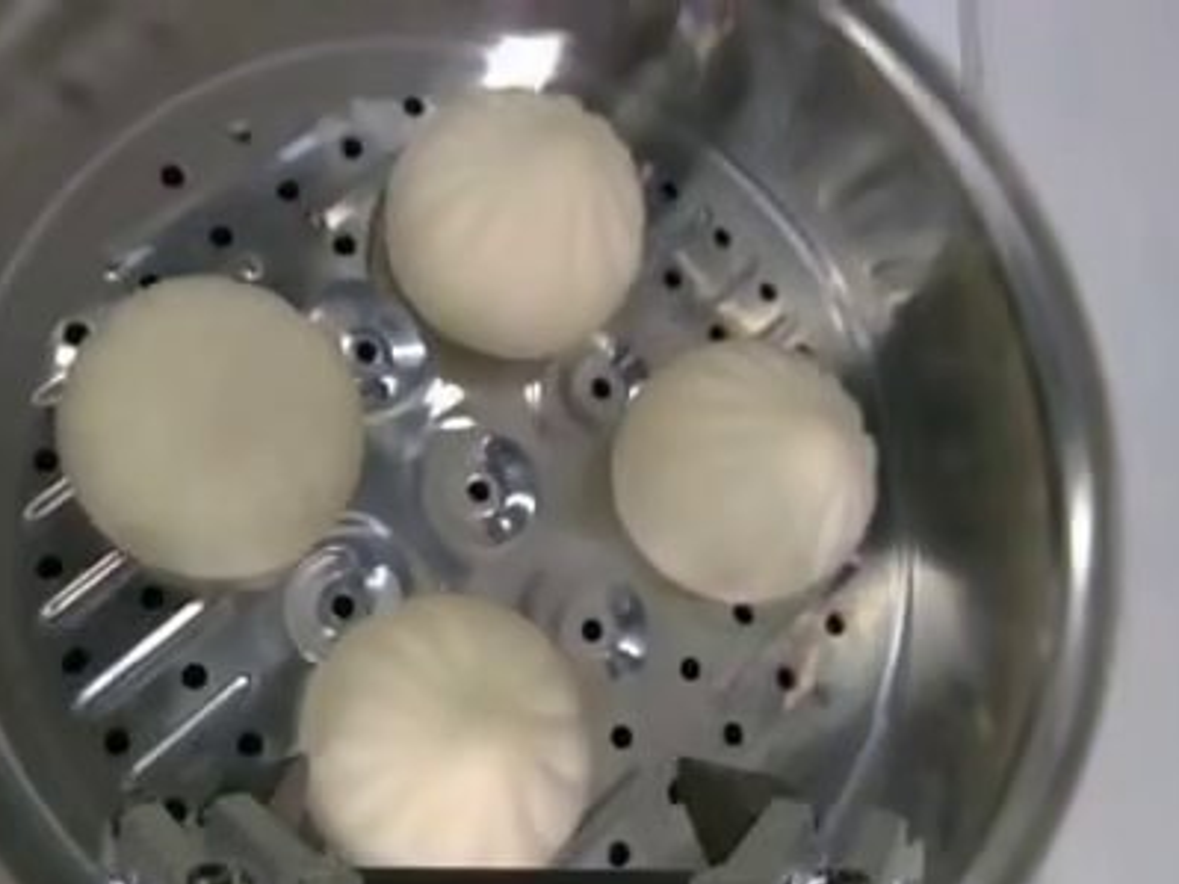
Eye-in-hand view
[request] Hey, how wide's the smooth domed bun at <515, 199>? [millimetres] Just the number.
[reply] 69
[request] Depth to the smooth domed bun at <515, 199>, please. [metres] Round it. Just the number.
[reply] 0.25
